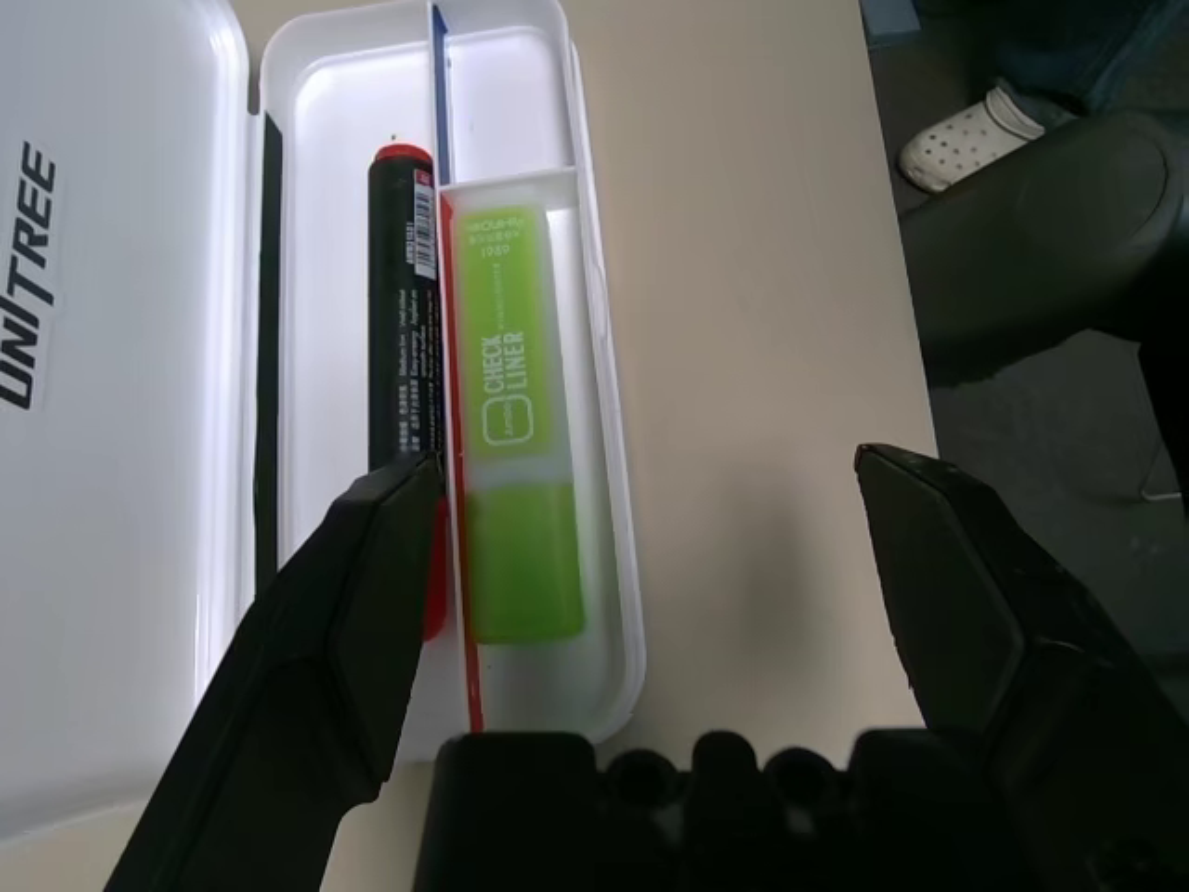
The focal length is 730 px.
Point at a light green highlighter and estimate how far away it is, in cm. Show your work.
Position in the image: (519, 435)
Endpoints: (496, 211), (529, 641)
Apparent size = √((529 - 496)² + (641 - 211)²) = 431 px
Physical size ≈ 10.4 cm
Distance = focal length × physical size / apparent size = 730 × 10.4 / 431 = 17.6 cm
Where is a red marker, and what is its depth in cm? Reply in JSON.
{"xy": [407, 354], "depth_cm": 17.1}
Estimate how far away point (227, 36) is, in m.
0.19
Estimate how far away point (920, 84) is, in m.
1.02
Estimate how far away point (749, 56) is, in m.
0.20
